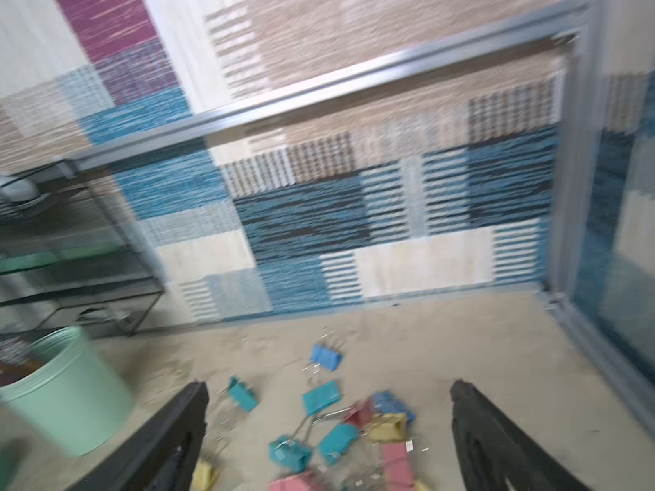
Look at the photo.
distance camera the surface at <240, 64>
Round it. About 41 centimeters
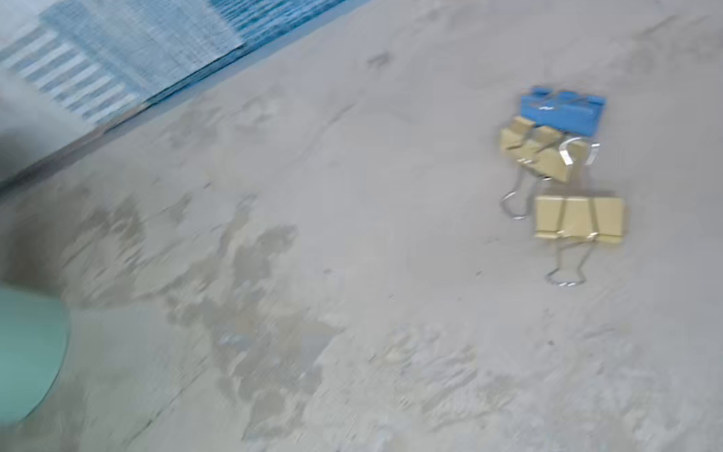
distance camera the surface at <5, 431>
Round it. About 46 centimeters
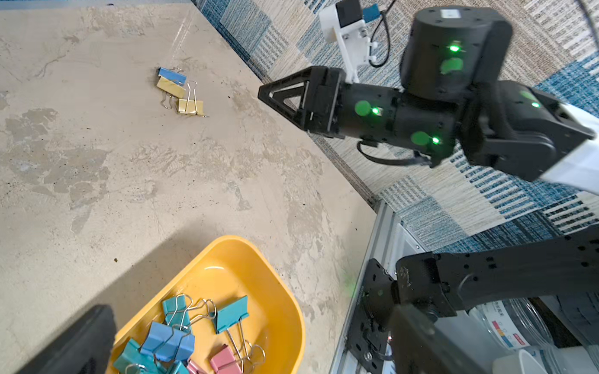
distance camera the surface at <413, 277>
Round it. About 51 centimeters
